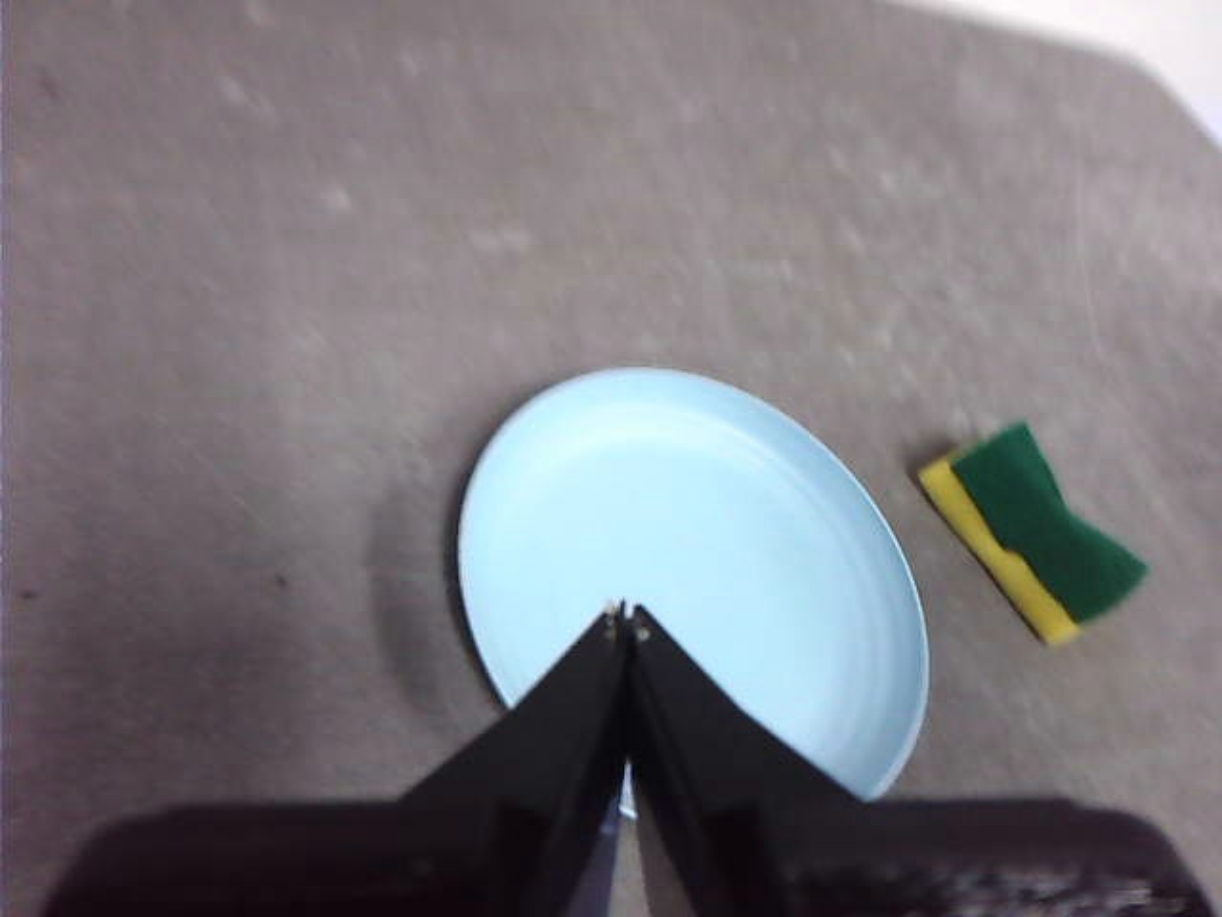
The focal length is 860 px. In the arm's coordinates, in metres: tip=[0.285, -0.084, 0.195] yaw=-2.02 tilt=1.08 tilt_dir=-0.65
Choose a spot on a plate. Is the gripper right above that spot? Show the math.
Plate: at (694, 558)
Where the gripper would land: (417, 908)
Gap right in the image ≈ 0.096 m
Gap up in the image ≈ 0.140 m
Image right, in the arm's axes = (cos(yaw), sin(yaw)) = (cos(-2.02), sin(-2.02)) = (-0.434, -0.901)
Image up, in the arm's axes = (-sin(yaw), cos(yaw)) = (0.901, -0.434)
Move = gap right · image right + gap up · image up = 0.096 · (-0.434, -0.901) + 0.140 · (0.901, -0.434) = (0.084, -0.147) m
New position = tip + move = (0.285, -0.084) + (0.084, -0.147) = (0.369, -0.231) m
Length of the move = √(0.084² + (-0.147)²) = 0.169 m
Lined up (within 0.02 m)? 0.169 ≥ 0.02, so no
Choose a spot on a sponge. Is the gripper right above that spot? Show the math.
Sponge: at (1032, 530)
Where the gripper would land: (417, 908)
Gap right in the image ≈ 0.274 m
Gap up in the image ≈ 0.185 m
Image right, in the arm's axes = (cos(yaw), sin(yaw)) = (cos(-2.02), sin(-2.02)) = (-0.434, -0.901)
Image up, in the arm's axes = (-sin(yaw), cos(yaw)) = (0.901, -0.434)
Move = gap right · image right + gap up · image up = 0.274 · (-0.434, -0.901) + 0.185 · (0.901, -0.434) = (0.048, -0.327) m
New position = tip + move = (0.285, -0.084) + (0.048, -0.327) = (0.333, -0.411) m
Length of the move = √(0.048² + (-0.327)²) = 0.331 m
Lined up (within 0.02 m)? 0.331 ≥ 0.02, so no
